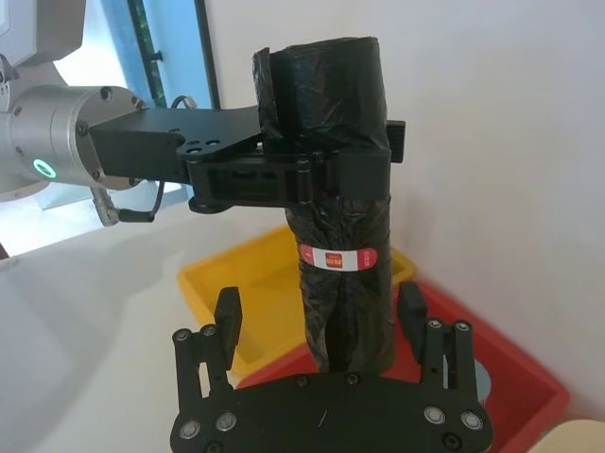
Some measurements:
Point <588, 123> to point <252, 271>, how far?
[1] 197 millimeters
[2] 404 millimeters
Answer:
2
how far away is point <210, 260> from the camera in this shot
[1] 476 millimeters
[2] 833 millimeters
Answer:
1
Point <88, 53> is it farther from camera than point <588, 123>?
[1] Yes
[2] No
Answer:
1
